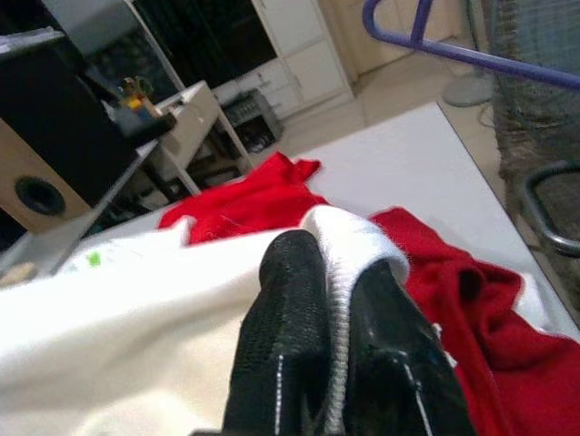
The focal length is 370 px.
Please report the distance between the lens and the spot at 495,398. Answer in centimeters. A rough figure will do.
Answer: 16 cm
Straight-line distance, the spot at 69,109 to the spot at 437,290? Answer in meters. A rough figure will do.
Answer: 0.96 m
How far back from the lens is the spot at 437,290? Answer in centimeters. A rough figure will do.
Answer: 19 cm
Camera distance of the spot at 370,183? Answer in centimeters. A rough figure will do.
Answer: 43 cm
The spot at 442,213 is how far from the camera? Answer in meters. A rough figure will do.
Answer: 0.34 m
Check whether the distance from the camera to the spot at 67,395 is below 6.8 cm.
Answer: no
